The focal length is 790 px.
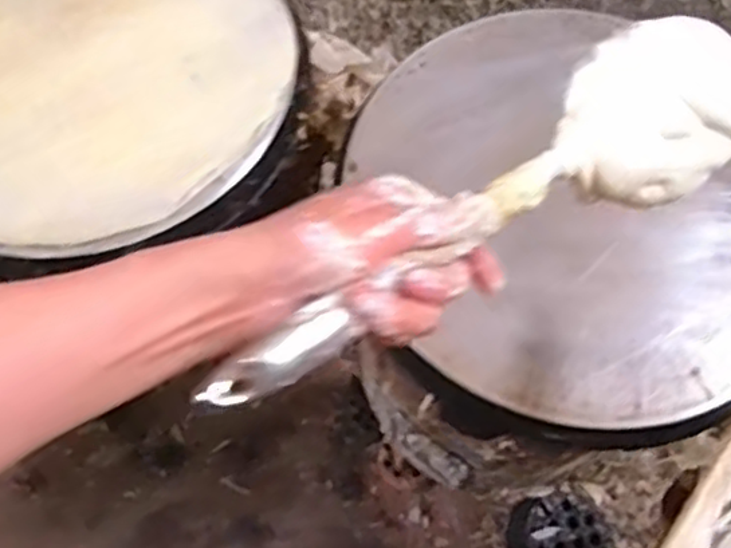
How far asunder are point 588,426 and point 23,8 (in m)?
0.633

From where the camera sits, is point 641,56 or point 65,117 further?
point 65,117

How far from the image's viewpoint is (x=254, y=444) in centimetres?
139.6

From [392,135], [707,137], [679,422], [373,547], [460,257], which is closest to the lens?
[460,257]

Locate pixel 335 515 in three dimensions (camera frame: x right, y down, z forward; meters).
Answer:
(-0.050, 0.401, 1.340)

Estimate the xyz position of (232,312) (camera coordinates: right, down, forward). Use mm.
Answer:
(-59, 17, 350)

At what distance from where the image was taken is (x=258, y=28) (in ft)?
2.388

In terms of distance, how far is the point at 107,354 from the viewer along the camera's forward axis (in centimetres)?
34.3

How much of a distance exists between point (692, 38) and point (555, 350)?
0.856 ft

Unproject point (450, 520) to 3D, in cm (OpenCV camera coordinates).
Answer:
(14.0, 41.0, 134.5)

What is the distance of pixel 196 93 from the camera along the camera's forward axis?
2.285ft

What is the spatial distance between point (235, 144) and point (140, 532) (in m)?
0.905

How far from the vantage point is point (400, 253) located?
1.170ft

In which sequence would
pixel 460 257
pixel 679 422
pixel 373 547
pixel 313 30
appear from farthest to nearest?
1. pixel 373 547
2. pixel 313 30
3. pixel 679 422
4. pixel 460 257

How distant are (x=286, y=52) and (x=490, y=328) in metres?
0.313

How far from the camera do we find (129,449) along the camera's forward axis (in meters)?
1.396

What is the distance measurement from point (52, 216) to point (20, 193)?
0.038 m

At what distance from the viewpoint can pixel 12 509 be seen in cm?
135.4

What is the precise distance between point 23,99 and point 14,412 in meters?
0.455

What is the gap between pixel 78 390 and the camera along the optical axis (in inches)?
13.63

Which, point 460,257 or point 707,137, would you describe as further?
point 707,137

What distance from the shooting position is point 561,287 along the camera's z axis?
24.69 inches
